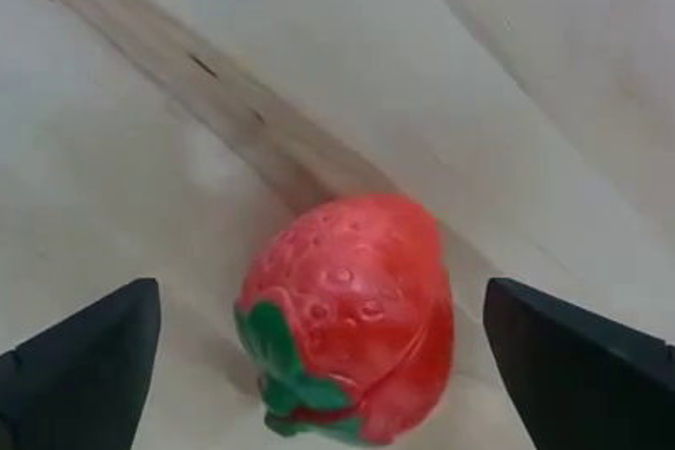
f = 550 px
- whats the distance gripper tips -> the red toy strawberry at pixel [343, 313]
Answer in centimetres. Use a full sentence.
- The distance from the fingertips to the red toy strawberry at pixel [343, 313] is 1.7 centimetres.
